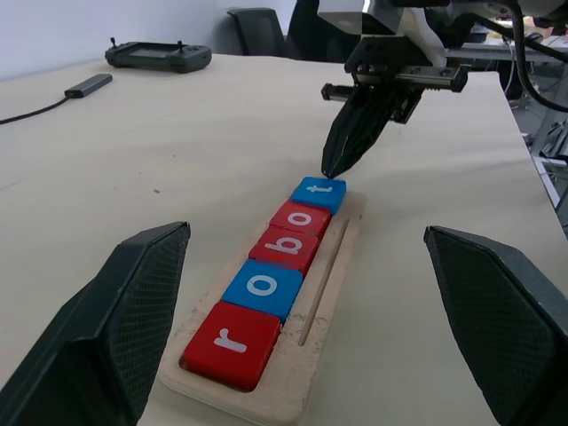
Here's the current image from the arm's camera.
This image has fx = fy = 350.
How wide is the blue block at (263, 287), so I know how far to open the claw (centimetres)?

3.0 centimetres

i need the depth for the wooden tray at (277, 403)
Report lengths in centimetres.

11.9 centimetres

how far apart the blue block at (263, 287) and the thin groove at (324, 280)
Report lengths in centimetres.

3.2 centimetres

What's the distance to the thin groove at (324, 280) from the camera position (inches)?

6.7 inches

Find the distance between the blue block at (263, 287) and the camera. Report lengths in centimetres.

15.7 centimetres

